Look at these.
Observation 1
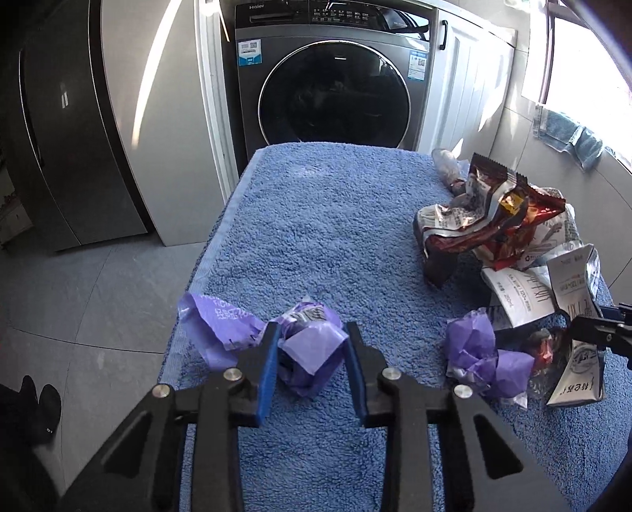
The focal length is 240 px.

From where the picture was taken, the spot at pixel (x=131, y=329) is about 628mm away.
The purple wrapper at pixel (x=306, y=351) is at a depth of 103mm.
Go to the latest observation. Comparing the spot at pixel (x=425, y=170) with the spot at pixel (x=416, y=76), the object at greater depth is the spot at pixel (x=416, y=76).
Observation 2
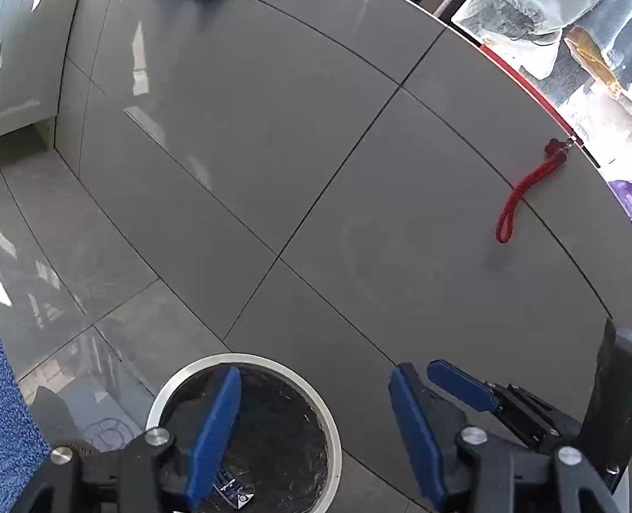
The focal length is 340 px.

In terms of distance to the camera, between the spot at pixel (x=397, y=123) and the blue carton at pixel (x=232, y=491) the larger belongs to the blue carton at pixel (x=232, y=491).
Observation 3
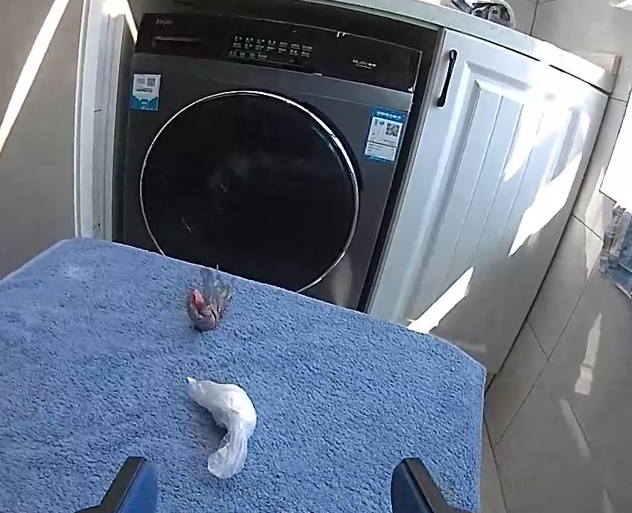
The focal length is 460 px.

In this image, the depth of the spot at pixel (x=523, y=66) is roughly 863mm.
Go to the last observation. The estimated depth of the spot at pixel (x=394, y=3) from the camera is 836mm.
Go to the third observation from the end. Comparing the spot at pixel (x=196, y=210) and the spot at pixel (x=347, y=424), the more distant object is the spot at pixel (x=196, y=210).
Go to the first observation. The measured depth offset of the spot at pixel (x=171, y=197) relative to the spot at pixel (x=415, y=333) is 567mm.
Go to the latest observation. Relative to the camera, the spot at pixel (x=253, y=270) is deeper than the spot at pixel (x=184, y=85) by 147mm.
